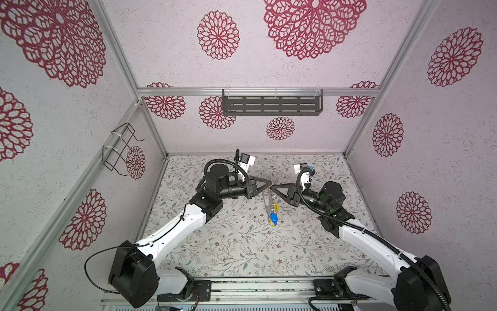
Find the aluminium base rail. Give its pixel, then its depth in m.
(329, 292), 0.747 m
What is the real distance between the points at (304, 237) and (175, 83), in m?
0.957
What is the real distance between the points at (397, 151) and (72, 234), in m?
1.317
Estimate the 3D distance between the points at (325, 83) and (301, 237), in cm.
74.5
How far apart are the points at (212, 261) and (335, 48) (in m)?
1.050
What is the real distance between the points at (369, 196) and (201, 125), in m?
1.038
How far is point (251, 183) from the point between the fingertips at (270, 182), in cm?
9.6
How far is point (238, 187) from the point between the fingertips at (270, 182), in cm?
12.6
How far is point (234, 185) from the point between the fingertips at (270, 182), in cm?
13.6
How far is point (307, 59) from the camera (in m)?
0.851
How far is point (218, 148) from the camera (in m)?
1.256
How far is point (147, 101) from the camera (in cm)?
99.8
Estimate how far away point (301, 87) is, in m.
0.952
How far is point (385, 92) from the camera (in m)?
0.934
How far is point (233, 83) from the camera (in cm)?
93.3
